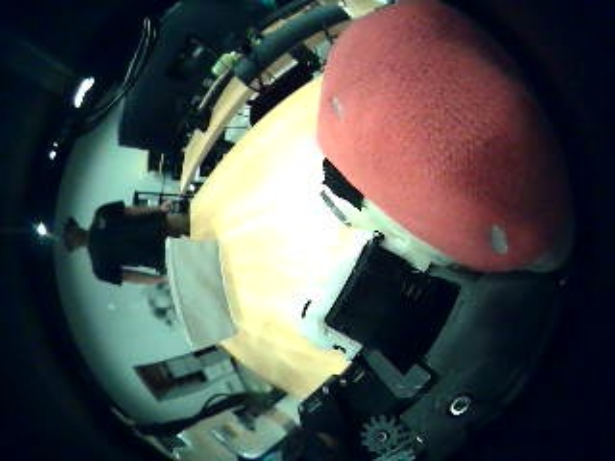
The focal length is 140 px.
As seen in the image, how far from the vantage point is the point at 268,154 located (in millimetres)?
287

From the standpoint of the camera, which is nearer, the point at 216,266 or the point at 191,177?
the point at 216,266

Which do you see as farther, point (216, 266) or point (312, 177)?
point (216, 266)

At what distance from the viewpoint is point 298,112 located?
238 mm

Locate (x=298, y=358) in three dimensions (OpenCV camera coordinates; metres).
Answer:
(-0.015, 0.274, 0.230)

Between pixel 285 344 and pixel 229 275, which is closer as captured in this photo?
pixel 285 344

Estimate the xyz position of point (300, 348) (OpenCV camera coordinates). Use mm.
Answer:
(-10, 240, 228)

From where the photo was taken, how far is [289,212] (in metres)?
0.247

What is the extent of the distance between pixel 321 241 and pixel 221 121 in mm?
458

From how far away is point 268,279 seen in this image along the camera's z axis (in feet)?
0.915

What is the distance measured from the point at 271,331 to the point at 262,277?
0.428 ft

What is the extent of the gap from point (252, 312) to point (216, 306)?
0.136 metres

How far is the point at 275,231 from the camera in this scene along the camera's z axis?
266 mm

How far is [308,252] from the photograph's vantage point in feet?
0.729

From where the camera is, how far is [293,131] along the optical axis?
9.68 inches

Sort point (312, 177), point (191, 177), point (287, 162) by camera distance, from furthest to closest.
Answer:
point (191, 177), point (287, 162), point (312, 177)

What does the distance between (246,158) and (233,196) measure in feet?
0.366

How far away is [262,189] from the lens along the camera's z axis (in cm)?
29.3

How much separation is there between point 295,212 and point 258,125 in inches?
10.86

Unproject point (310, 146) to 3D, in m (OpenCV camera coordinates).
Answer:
(0.008, -0.135, 0.222)

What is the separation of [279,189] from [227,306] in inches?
15.29

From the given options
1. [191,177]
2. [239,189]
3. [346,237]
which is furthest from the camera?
[191,177]

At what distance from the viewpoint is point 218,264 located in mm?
391
